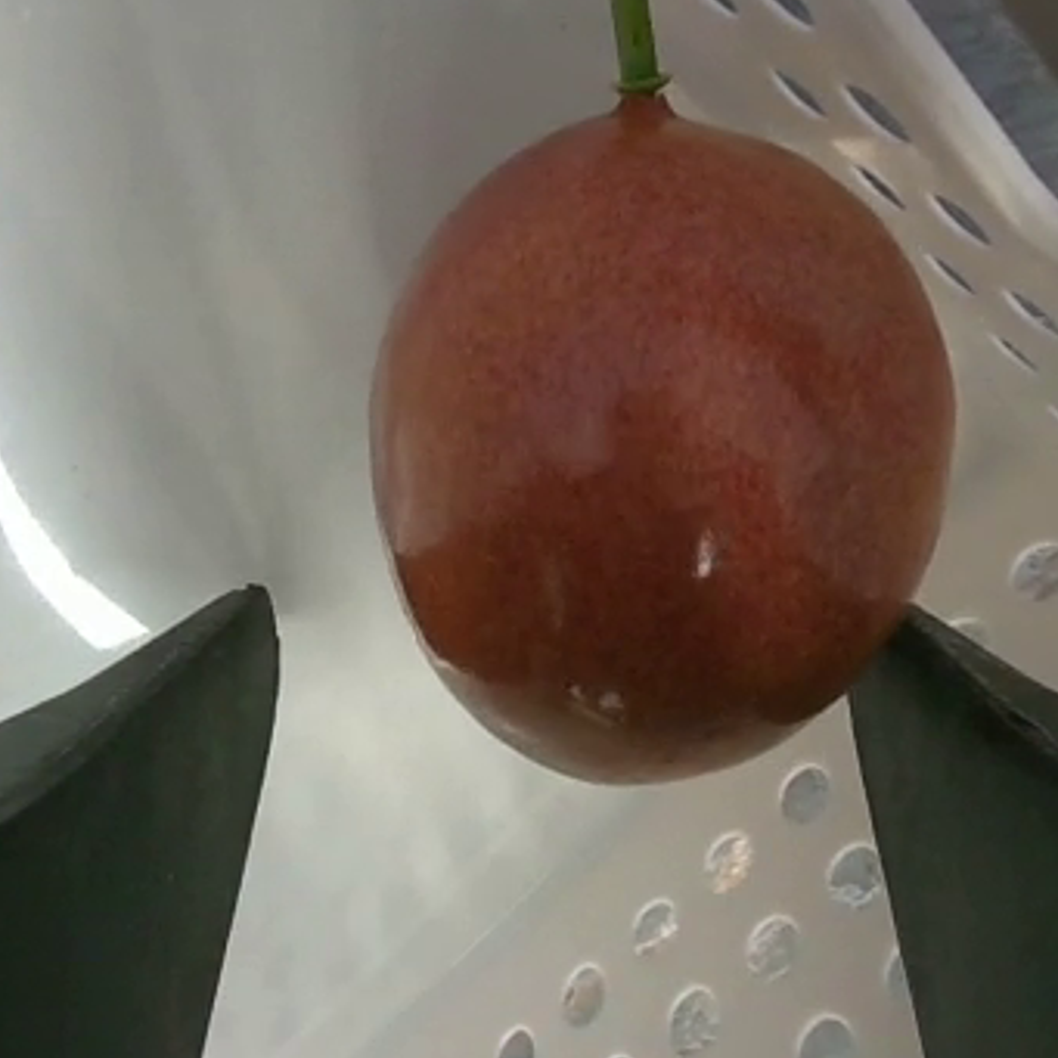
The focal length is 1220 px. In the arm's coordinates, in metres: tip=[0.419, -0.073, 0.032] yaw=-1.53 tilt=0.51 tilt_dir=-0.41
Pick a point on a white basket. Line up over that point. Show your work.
White basket: at (82, 76)
Spot straight below the gripper: (558, 606)
Offset right in the image ≈ -0.047 m
Offset up in the image ≈ 0.063 m
Image right, in the arm's axes = (cos(yaw), sin(yaw)) = (cos(-1.53), sin(-1.53)) = (0.041, -0.999)
Image up, in the arm's axes = (-sin(yaw), cos(yaw)) = (0.999, 0.041)
Move = offset right × image right + offset up × image up = -0.047 × (0.041, -0.999) + 0.063 × (0.999, 0.041) = (0.061, 0.050) m
Goal = tip + move = (0.419, -0.073) + (0.061, 0.050) = (0.480, -0.023) m
Length of the move = √(0.061² + 0.050²) = 0.079 m
Lined up already (within 0.02 m)? 0.079 ≥ 0.02, so no
